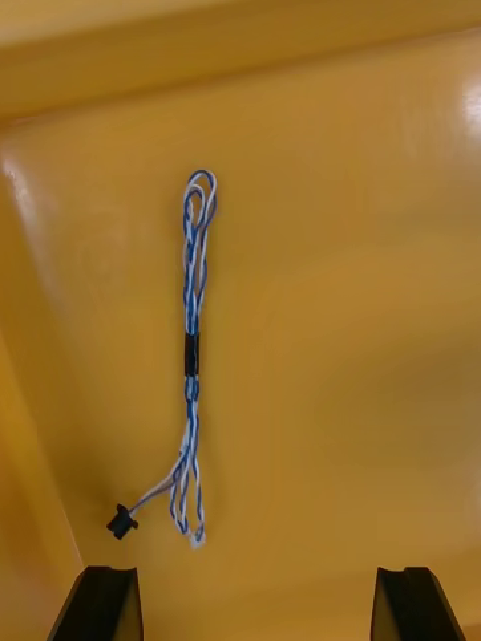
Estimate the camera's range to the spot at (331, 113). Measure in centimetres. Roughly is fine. 19 centimetres
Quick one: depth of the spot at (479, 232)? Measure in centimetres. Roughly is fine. 20 centimetres
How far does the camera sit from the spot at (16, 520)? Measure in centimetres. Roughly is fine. 20 centimetres
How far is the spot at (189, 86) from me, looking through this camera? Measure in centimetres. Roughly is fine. 19 centimetres
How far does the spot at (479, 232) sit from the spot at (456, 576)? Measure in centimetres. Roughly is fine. 16 centimetres
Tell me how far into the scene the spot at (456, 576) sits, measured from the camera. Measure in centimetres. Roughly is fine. 24 centimetres
